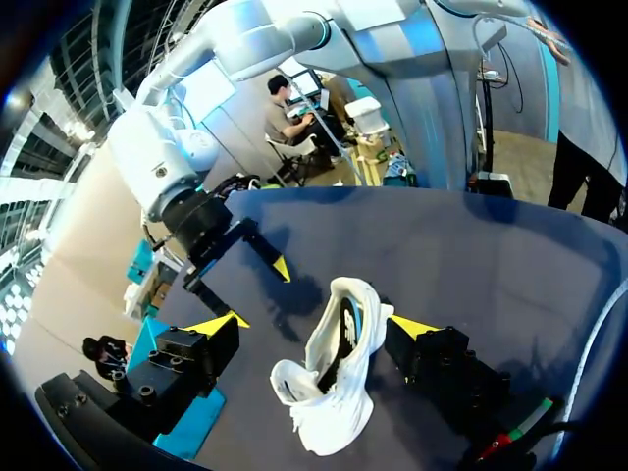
Q: Could you figure out which of the spot at (309, 136) and the spot at (226, 95) is farther away?
A. the spot at (309, 136)
B. the spot at (226, 95)
A: A
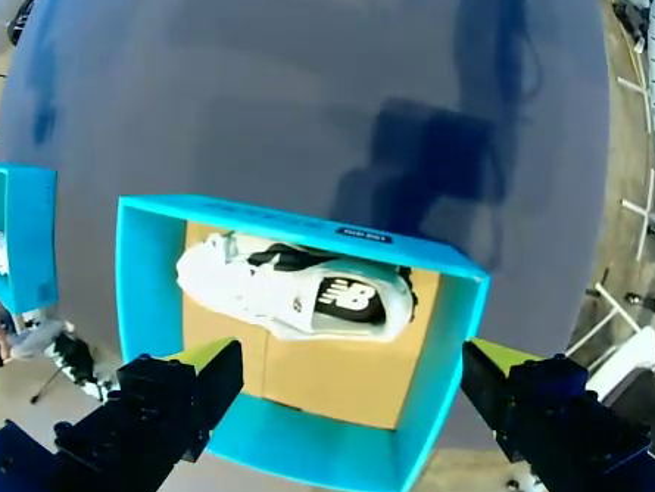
Q: Could you figure out which of the spot at (283, 354) and the spot at (523, 199) is farther away?
A. the spot at (523, 199)
B. the spot at (283, 354)
A: B
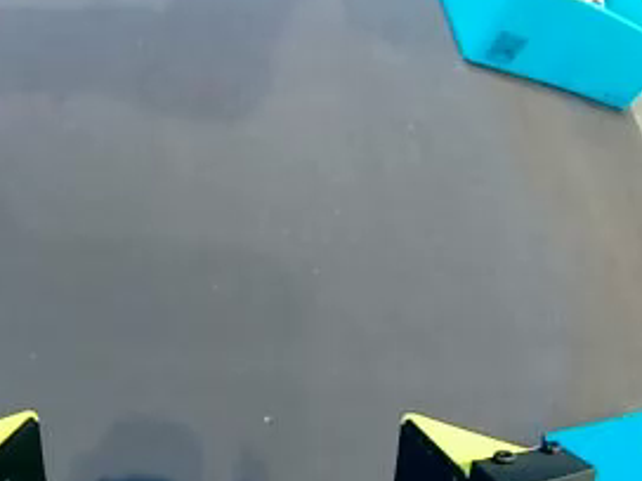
Q: Could you figure out which of the spot at (53, 50) and the spot at (289, 17) is farther away?
A. the spot at (289, 17)
B. the spot at (53, 50)
A: A
